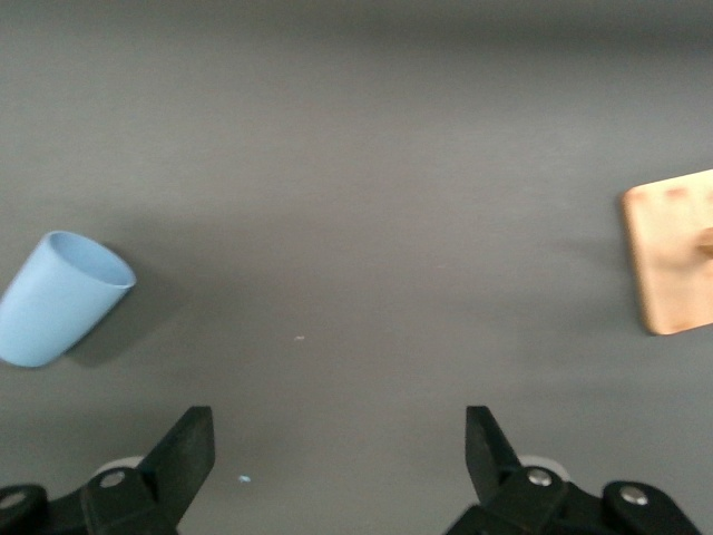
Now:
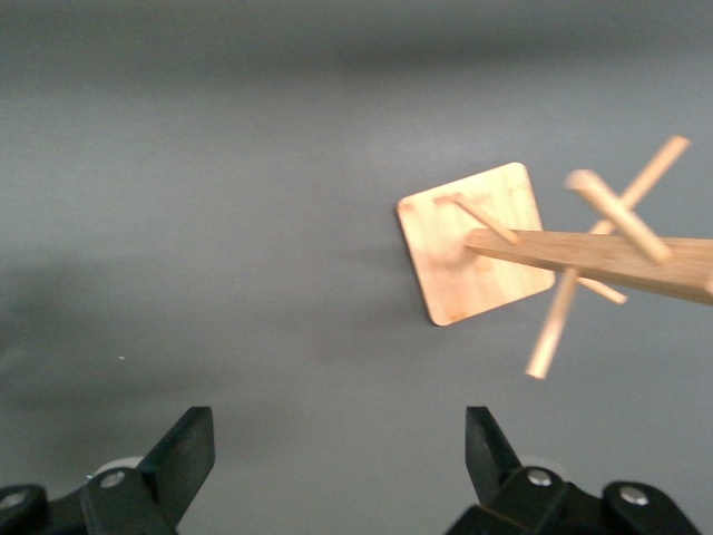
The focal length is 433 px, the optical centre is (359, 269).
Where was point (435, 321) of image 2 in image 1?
[654, 329]
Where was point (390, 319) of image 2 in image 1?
[604, 322]
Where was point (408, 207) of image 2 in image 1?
[639, 197]
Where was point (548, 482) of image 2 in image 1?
on the gripper
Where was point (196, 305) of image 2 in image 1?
[392, 284]
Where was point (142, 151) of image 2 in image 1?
[354, 104]
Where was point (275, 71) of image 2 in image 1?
[506, 36]
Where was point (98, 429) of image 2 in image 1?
[261, 420]
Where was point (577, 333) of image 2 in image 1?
out of view
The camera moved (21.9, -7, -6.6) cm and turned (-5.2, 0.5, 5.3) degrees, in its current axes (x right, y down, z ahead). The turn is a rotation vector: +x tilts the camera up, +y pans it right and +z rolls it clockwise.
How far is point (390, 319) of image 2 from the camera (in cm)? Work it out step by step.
Same point in image 1: (604, 322)
Lens distortion: small
Without the rotation = (604, 322) rotated by (5.2, -0.5, -5.3) degrees = (600, 260)
Shift in x = 600 - 390 = 210 px
Pixels from centre = 600 - 359 = 241 px
Depth = (focal length * move right - pixels from centre * move ahead) / shift = (433 * 21.9 - 241 * (-6.6)) / 210 = (9482.7 - (-1590.6)) / 210 = 11073.3 / 210 = 52.7 cm
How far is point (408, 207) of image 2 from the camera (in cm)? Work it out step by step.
Same point in image 1: (639, 197)
Lens distortion: small
Without the rotation = (639, 197) rotated by (5.2, -0.5, -5.3) degrees = (630, 130)
Shift in x = 630 - 408 = 222 px
Pixels from centre = 630 - 359 = 271 px
Depth = (focal length * move right - pixels from centre * move ahead) / shift = (433 * 21.9 - 271 * (-6.6)) / 222 = (9482.7 - (-1788.6)) / 222 = 11271.3 / 222 = 50.8 cm
